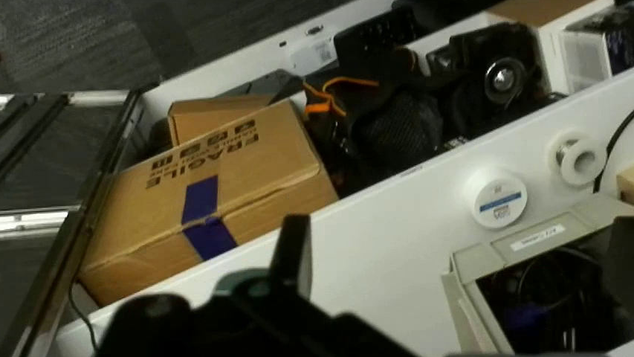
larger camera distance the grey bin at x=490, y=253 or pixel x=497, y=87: Pixel x=497, y=87
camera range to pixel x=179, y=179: 81.6 centimeters
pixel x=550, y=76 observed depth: 81.9 centimeters
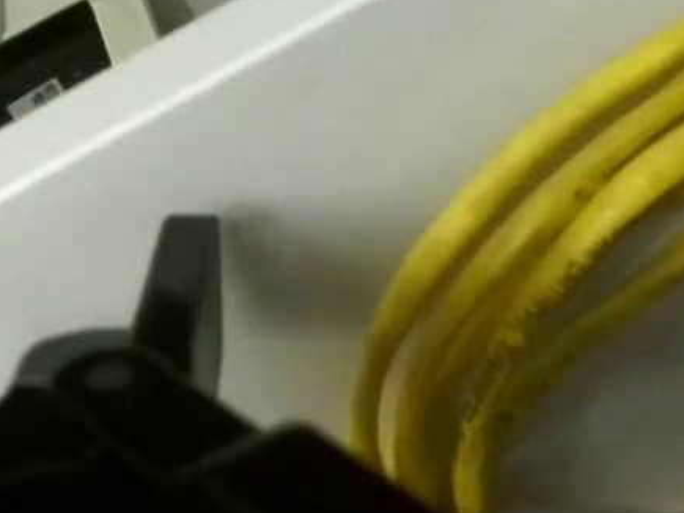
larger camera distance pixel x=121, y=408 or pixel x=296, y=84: Pixel x=296, y=84
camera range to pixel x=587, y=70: 16.3 centimeters
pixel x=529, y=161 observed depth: 16.2 centimeters
